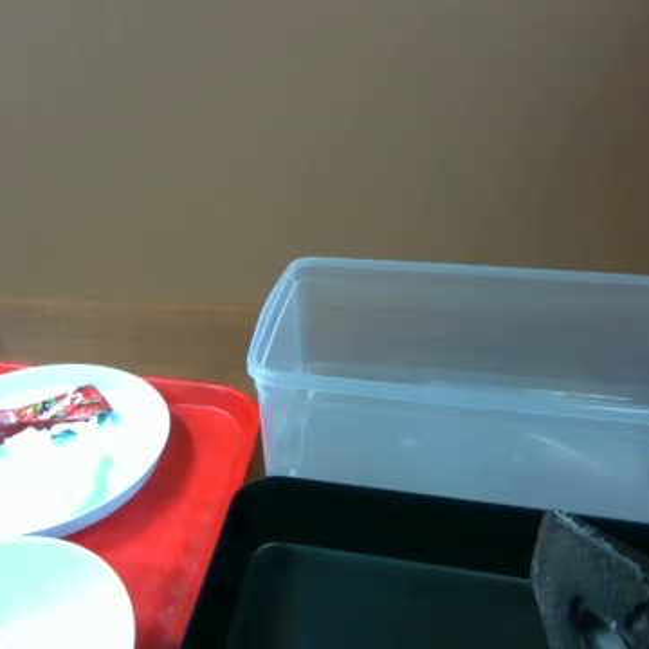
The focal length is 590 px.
Prompt: In gripper terms, how much left/right and up/down until the tool tip points at the black tray near (352, 566) (centimeters)? Answer in JSON. Count right and up as positive.
Response: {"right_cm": 5.3, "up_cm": -17.9}

Prompt: How far does the hand need to go straight ahead to be even with the black tray near (352, 566) (centimeters)? Answer in JSON.
Response: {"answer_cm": 16.0}

